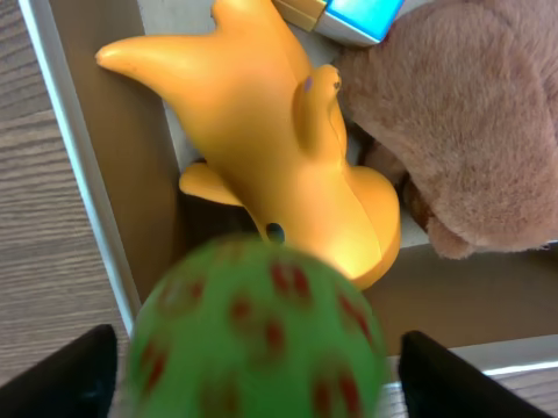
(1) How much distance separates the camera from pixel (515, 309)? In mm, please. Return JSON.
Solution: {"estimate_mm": 157}
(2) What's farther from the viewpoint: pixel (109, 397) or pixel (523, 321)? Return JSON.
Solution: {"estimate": "pixel (523, 321)"}
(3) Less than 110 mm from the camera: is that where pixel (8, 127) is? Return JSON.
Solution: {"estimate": false}
